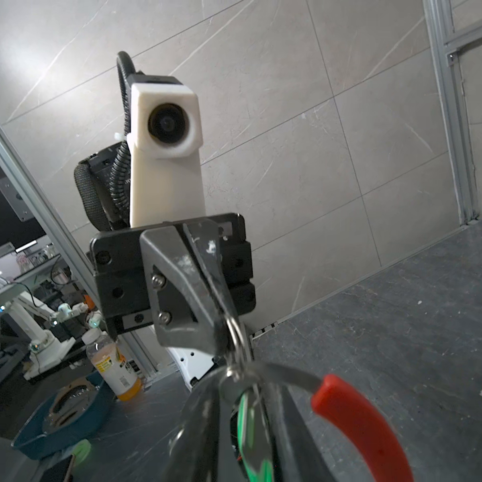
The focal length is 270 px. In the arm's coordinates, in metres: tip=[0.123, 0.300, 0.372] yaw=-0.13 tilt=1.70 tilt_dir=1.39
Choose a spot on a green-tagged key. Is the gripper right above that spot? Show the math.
Green-tagged key: at (247, 417)
Spot straight below the gripper: below the picture
Offset right in the picture ≈ 0.006 m
Offset up in the picture ≈ -0.018 m (measured parallel to the ground, though from here the point appears above the landing spot)
Picture right, in the arm's axes = (cos(yaw), sin(yaw)) = (cos(-0.13), sin(-0.13)) = (0.992, -0.130)
Picture up, in the arm's axes = (-sin(yaw), cos(yaw)) = (0.130, 0.992)
Move = offset right · picture right + offset up · picture up = 0.006 · (0.992, -0.130) + (-0.018) · (0.130, 0.992) = (0.004, -0.019) m
Target = tip + move = (0.123, 0.300) + (0.004, -0.019) = (0.127, 0.281) m
Distance to move = √(0.004² + (-0.019)²) = 0.019 m
Lined up (within 0.02 m)? 0.019 < 0.02, so yes
